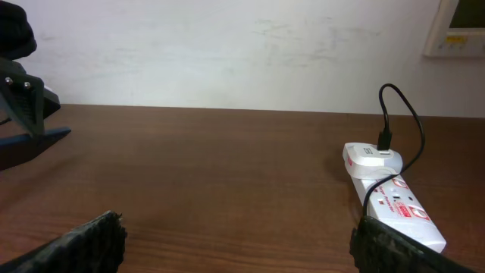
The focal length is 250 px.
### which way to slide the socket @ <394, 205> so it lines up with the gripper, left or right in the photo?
left

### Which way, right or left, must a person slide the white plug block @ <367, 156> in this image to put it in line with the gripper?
left

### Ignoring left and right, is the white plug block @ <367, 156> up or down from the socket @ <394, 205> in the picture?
up

